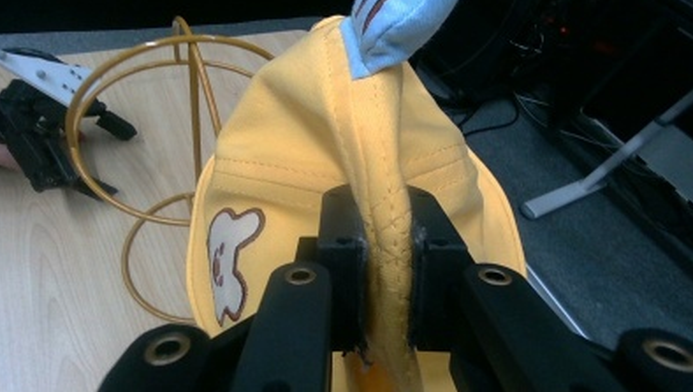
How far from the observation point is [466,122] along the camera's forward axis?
1.718 metres

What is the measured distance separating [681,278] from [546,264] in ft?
1.897

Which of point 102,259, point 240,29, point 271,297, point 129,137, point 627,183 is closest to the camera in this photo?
point 271,297

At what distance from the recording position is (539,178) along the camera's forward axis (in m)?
1.604

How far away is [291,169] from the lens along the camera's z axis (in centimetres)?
12.1

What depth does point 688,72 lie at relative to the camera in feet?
5.063

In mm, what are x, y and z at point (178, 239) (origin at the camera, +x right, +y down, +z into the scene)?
(-184, 48, 413)

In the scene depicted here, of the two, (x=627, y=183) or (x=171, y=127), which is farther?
(x=627, y=183)

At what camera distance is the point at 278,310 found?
0.203 feet

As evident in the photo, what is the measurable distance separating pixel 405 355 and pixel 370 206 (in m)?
0.036

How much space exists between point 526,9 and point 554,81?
733 mm

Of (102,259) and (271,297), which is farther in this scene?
(102,259)

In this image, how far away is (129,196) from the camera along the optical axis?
0.430 metres

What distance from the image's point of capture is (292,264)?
7.5 cm

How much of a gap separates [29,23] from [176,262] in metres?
1.406

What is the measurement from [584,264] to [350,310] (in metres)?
1.566

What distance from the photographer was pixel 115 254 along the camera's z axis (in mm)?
387

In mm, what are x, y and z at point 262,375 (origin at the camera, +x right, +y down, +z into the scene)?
(-11, 24, 49)

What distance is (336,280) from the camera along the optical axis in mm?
78

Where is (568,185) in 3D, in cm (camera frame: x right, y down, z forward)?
(90.1, -4.2, 156.3)

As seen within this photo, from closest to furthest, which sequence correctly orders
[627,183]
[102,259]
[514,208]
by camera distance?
[102,259]
[514,208]
[627,183]
